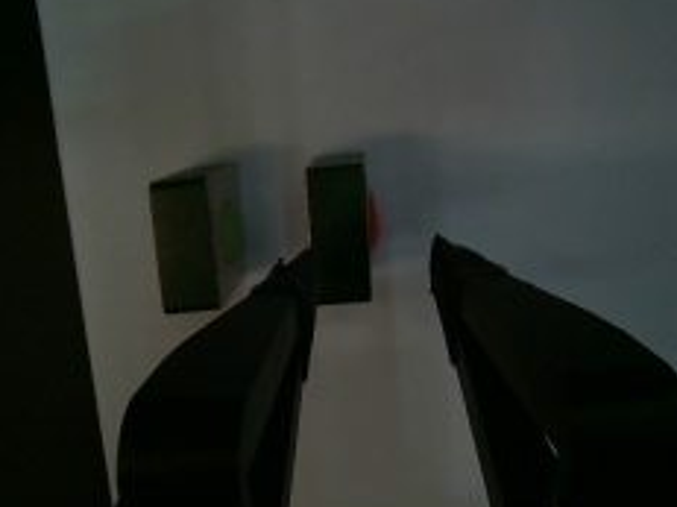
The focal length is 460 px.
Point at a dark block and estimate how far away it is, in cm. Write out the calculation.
Location: (338, 186)
Edge pixels: (313, 231), (368, 227)
Size in the image = √((368 - 313)² + (231 - 227)²) = 55 px
Real size ≈ 1.9 cm
Distance = focal length × real size / size in the image = 460 × 1.9 / 55 = 15.9 cm
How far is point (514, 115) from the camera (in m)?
0.18
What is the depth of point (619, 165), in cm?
18.6
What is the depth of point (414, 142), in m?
0.19
